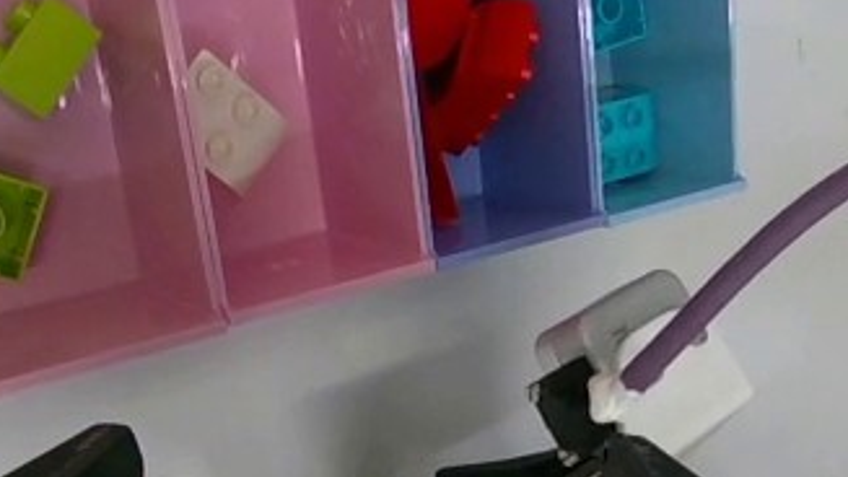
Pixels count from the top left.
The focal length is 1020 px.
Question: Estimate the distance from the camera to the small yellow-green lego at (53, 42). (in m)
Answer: 0.300

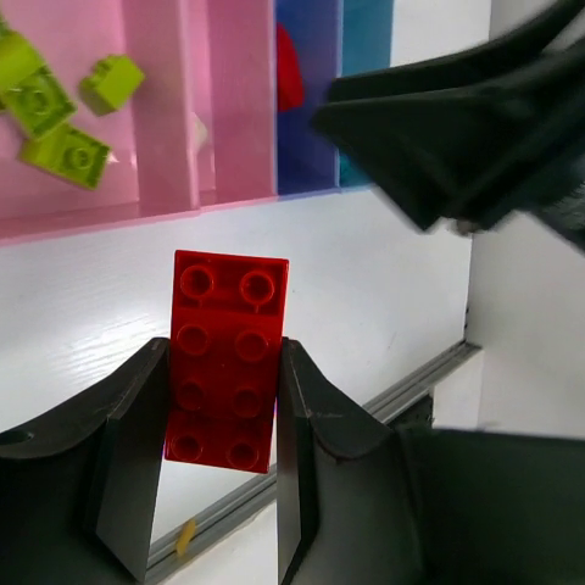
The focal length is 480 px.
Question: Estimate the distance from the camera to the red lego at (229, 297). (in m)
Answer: 0.135

